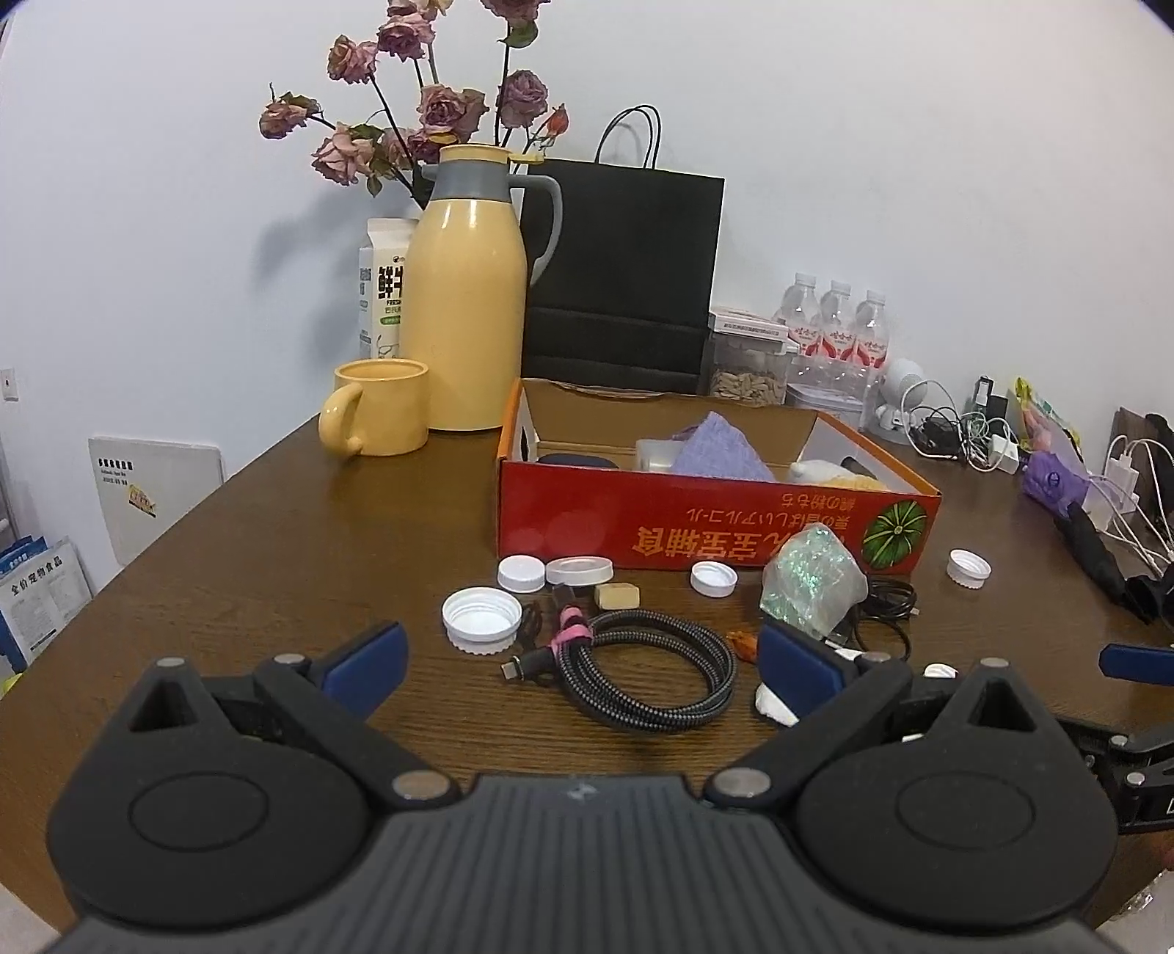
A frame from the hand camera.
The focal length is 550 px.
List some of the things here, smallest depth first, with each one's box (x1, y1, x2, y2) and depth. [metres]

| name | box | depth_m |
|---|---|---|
| black braided cable | [555, 609, 737, 732] | 0.240 |
| white bottle cap | [442, 587, 522, 655] | 0.270 |
| crumpled clear plastic wrapper | [760, 523, 868, 639] | 0.286 |
| white bottle cap | [545, 556, 613, 587] | 0.313 |
| white bottle cap | [497, 555, 546, 594] | 0.324 |
| red cardboard box | [497, 379, 941, 574] | 0.326 |
| white bottle cap | [690, 561, 737, 598] | 0.348 |
| white bottle cap | [947, 550, 992, 589] | 0.366 |
| purple cloth | [669, 412, 777, 483] | 0.449 |
| dried pink rose | [327, 35, 378, 84] | 0.460 |
| yellow mug | [318, 359, 429, 457] | 0.476 |
| dried pink rose | [313, 123, 375, 185] | 0.480 |
| dried pink rose | [498, 70, 548, 128] | 0.495 |
| yellow thermos jug | [400, 145, 563, 431] | 0.515 |
| clear plastic water bottle | [774, 273, 822, 356] | 0.747 |
| clear plastic water bottle | [855, 290, 891, 368] | 0.749 |
| clear plastic water bottle | [820, 281, 856, 361] | 0.753 |

